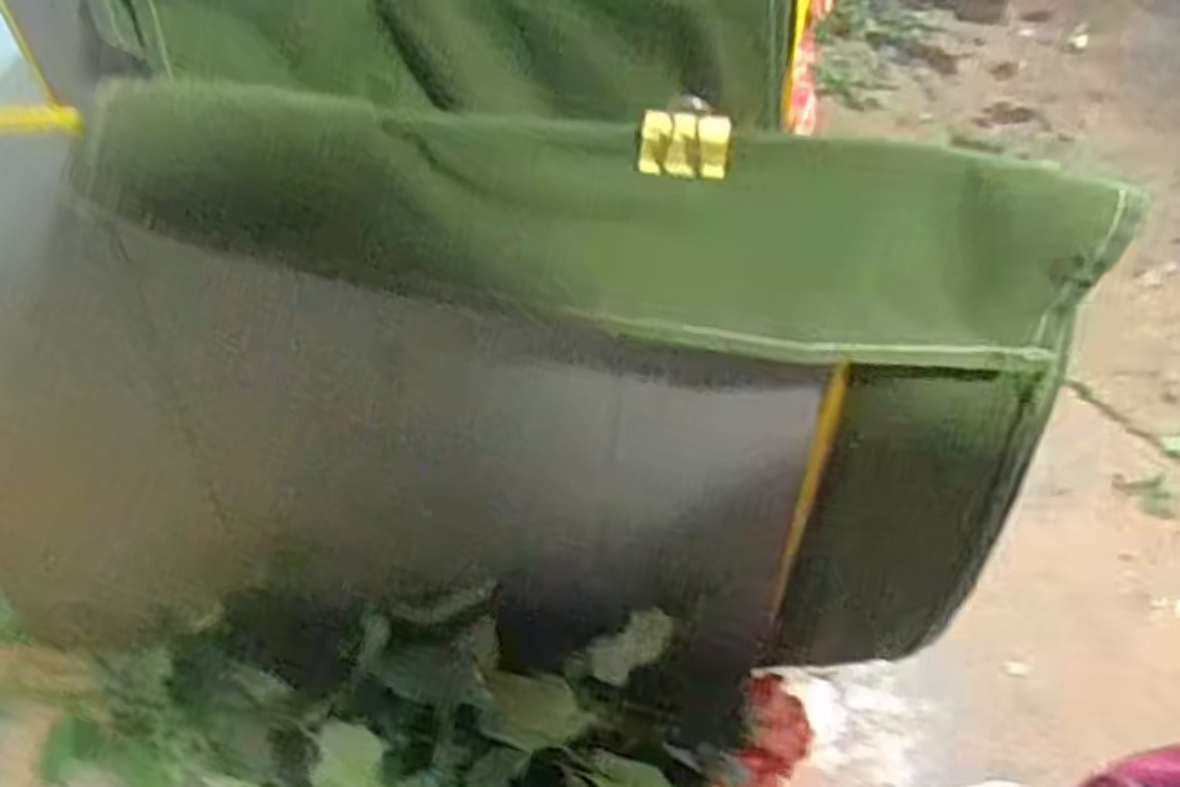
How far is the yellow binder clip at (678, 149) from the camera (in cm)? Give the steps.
Opposite edges: (638, 145), (731, 145)
Physical size: about 3.6 cm
Apparent size = 731 - 638 = 93 px
Focal length: about 1020 px
Distance from the camera = focal length * physical size / apparent size = 1020 * 3.6 / 93 = 39.5 cm
